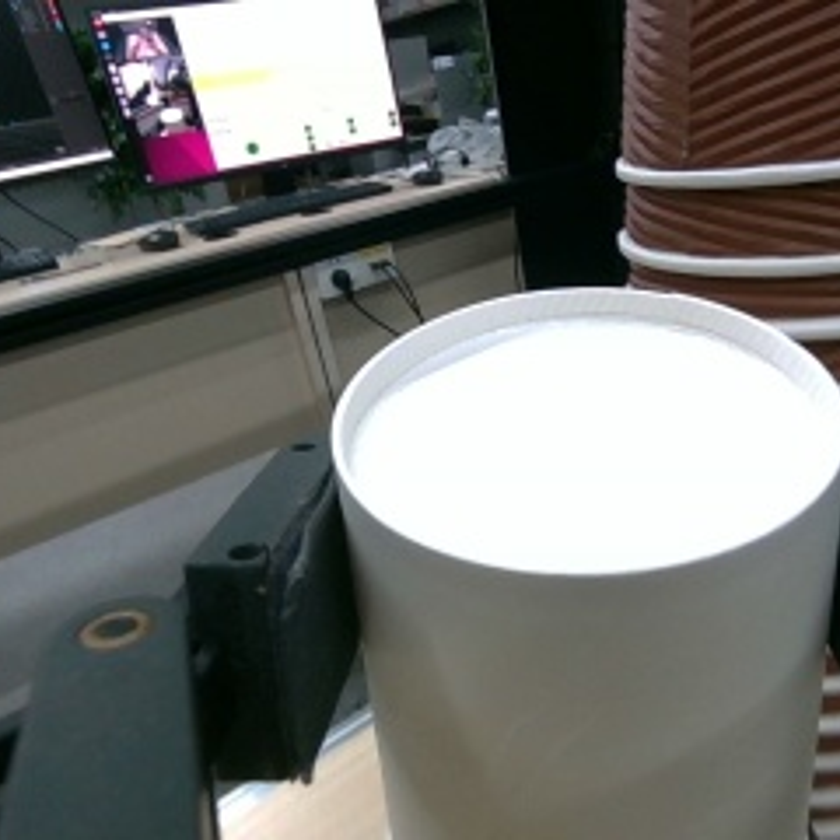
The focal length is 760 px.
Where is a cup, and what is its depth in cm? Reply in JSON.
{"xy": [589, 435], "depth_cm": 8.6}
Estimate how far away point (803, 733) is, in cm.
8.7
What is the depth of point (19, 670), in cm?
148.8
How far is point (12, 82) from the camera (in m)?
1.413
